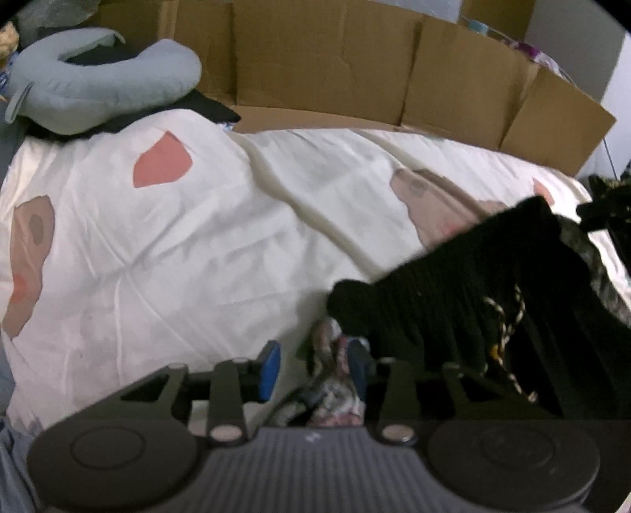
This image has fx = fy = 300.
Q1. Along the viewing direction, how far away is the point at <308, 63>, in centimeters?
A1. Approx. 37.0 centimeters.

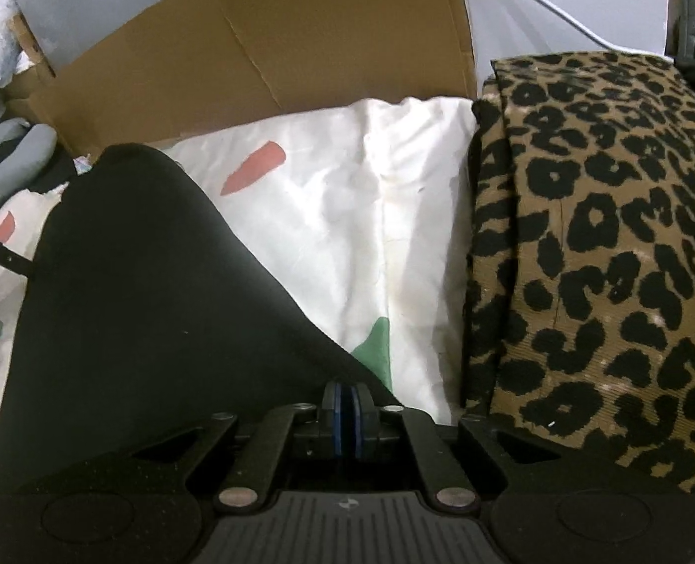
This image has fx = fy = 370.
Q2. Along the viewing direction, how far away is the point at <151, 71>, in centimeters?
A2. Approx. 41.7 centimeters.

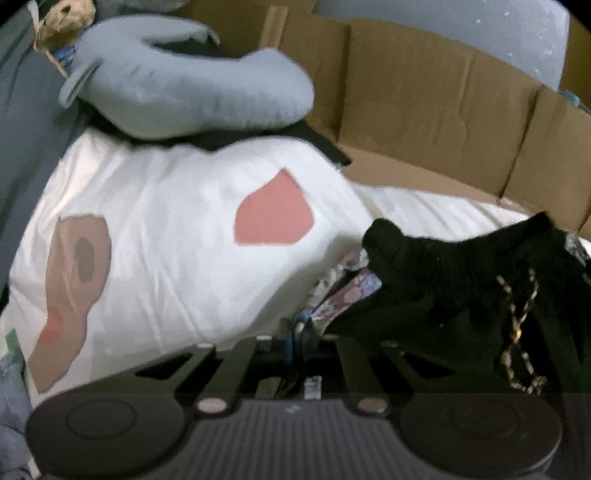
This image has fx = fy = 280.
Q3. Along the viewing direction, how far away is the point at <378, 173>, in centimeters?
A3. Approx. 35.7 centimeters.

